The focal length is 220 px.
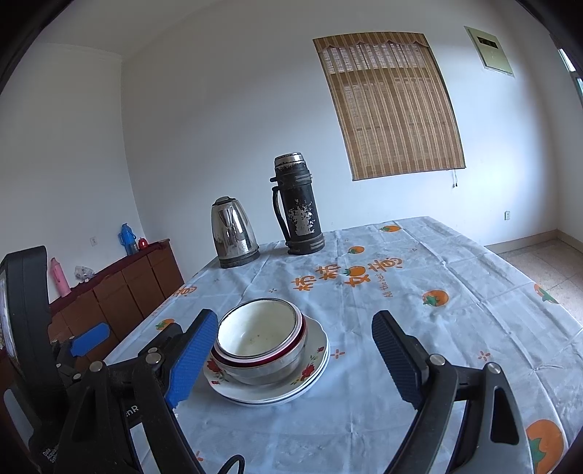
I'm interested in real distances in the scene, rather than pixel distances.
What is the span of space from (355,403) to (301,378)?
2.87 inches

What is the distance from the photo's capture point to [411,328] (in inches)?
11.92

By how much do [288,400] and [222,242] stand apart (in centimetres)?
65.6

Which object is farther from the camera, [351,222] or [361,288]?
[351,222]

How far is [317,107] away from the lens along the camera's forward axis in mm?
1695

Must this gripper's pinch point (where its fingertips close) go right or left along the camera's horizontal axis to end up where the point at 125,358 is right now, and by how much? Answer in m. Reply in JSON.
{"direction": "left", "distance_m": 0.373}

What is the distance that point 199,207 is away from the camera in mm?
2209

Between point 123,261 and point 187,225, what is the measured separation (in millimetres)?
864

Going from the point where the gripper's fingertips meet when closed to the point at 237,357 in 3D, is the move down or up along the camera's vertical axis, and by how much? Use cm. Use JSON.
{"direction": "down", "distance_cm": 8.2}

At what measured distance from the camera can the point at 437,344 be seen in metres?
0.253

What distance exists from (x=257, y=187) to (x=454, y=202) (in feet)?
6.282

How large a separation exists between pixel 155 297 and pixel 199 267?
640 mm

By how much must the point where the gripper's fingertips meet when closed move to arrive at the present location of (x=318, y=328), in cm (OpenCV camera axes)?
(3.5, 7.4, 17.6)

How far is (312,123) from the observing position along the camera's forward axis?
1756 mm

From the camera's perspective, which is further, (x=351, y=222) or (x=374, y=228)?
(x=351, y=222)

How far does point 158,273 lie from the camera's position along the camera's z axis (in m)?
2.194

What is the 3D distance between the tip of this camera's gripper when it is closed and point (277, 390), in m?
0.157

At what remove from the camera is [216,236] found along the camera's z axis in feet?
2.592

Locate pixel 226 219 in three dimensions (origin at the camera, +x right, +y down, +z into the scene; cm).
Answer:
(-23.4, -10.9, 75.1)

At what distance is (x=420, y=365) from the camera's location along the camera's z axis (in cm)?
6.2

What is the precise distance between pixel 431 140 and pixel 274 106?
1.496 metres

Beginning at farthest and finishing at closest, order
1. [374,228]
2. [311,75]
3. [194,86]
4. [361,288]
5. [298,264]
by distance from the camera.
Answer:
1. [194,86]
2. [311,75]
3. [374,228]
4. [298,264]
5. [361,288]

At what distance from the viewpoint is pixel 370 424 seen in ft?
0.584

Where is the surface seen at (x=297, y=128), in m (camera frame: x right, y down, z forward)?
(0.032, -1.093, 1.790)

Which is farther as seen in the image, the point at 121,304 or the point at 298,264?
the point at 121,304

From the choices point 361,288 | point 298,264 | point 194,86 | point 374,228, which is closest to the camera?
point 361,288

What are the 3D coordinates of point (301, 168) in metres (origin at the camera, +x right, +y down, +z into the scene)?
(0.024, -0.263, 0.679)
